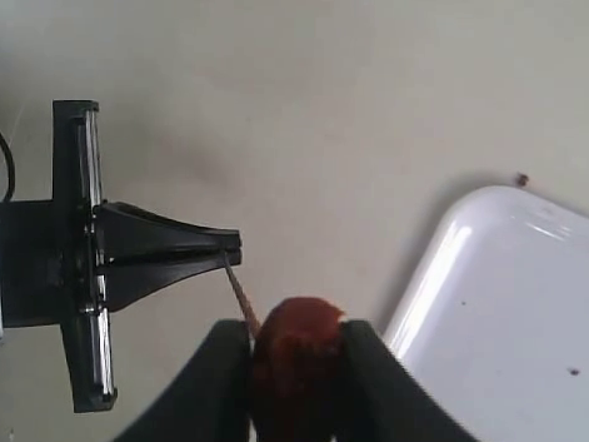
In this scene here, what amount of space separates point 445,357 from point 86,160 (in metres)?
0.194

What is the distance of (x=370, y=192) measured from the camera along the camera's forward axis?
36.3 centimetres

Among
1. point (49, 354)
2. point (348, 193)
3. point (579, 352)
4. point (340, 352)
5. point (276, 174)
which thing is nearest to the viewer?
point (340, 352)

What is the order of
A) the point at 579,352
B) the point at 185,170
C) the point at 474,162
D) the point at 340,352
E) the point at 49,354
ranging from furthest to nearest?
the point at 49,354, the point at 185,170, the point at 474,162, the point at 579,352, the point at 340,352

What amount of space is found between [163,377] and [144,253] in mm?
220

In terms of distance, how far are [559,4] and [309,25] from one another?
0.176 m

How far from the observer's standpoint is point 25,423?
1.999 ft

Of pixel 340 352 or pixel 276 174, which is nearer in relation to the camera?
pixel 340 352

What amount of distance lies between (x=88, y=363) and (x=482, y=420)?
0.180 metres

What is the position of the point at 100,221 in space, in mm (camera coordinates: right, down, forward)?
(-86, 0, 273)

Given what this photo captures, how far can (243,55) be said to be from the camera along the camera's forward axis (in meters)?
0.476

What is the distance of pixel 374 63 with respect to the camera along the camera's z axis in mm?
379

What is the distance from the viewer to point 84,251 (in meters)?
0.273

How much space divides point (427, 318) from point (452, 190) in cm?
6.8

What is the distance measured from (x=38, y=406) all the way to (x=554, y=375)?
0.497 m

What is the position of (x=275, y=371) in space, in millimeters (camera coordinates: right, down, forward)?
(-3, 25, 106)

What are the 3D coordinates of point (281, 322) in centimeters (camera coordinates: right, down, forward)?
(-0.2, 1.8, 11.2)

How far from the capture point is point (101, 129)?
24.36 inches

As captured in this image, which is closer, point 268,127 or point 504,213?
point 504,213

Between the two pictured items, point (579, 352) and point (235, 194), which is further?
point (235, 194)

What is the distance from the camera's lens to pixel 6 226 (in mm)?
289

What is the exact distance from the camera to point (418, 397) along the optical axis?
8.9cm

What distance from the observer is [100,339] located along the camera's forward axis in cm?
27.4
